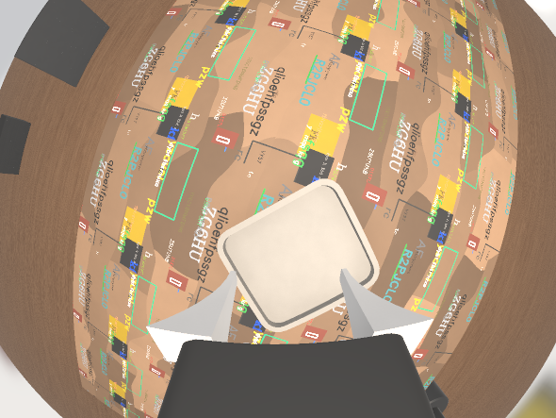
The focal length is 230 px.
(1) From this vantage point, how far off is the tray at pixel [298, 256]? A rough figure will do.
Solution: 242 mm
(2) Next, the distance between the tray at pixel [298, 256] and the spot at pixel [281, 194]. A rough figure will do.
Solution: 68 mm
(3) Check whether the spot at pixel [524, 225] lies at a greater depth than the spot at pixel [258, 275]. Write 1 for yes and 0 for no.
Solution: 1
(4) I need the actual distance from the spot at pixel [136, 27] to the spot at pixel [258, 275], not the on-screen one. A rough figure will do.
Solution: 1878 mm
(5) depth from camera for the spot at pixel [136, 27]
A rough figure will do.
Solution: 1044 mm
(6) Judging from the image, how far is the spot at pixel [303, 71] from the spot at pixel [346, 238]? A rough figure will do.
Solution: 200 mm
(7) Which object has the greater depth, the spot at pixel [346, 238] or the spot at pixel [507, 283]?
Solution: the spot at pixel [507, 283]
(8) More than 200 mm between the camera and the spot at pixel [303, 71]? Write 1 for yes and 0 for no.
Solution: 1
